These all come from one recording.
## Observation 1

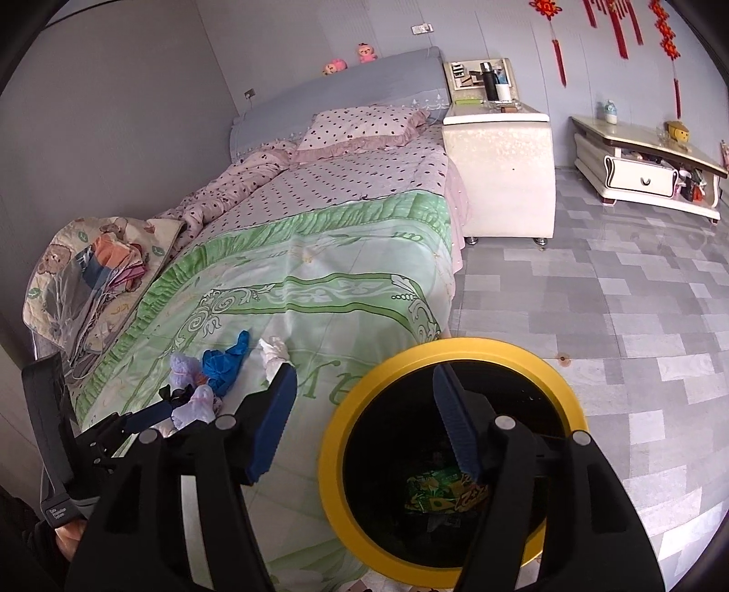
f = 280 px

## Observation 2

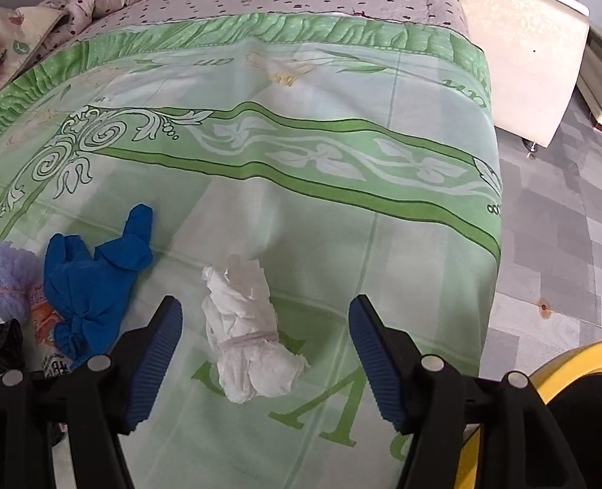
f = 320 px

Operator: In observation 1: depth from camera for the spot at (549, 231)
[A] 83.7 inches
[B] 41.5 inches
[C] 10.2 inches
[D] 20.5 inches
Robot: B
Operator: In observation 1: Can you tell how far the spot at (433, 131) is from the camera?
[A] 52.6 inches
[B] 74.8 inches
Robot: A
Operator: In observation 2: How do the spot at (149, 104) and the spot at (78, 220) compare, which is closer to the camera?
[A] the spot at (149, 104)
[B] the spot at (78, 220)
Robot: B
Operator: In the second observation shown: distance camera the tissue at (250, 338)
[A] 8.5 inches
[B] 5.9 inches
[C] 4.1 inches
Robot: B
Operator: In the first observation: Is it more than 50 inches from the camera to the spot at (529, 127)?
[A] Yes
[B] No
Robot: B
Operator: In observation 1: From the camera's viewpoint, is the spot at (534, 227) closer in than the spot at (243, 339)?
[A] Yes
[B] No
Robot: B
